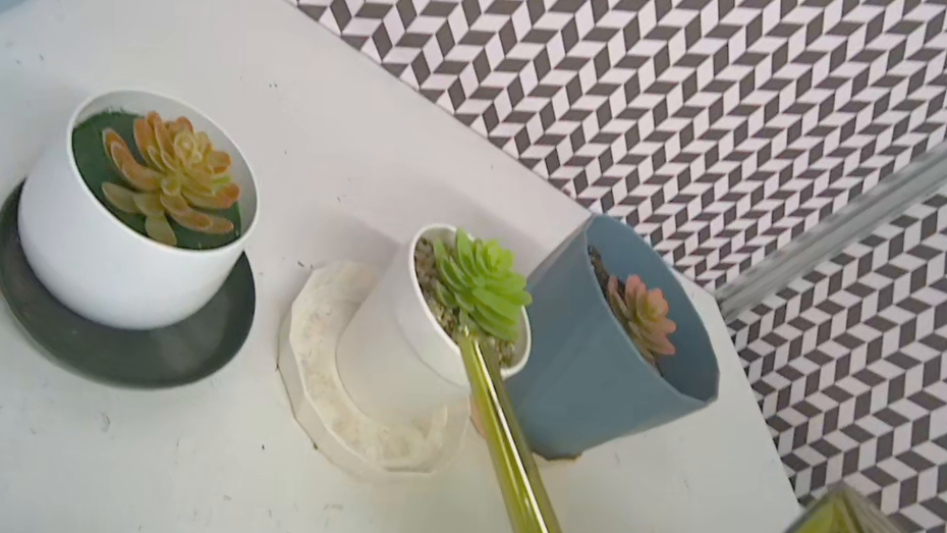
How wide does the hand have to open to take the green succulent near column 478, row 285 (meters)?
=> 0.058 m.
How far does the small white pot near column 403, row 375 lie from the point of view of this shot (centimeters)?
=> 37.9 cm.
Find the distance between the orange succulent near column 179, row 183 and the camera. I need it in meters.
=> 0.316 m.
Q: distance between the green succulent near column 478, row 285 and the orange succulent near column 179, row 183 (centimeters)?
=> 17.1 cm.
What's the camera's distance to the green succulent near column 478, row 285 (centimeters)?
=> 38.5 cm.
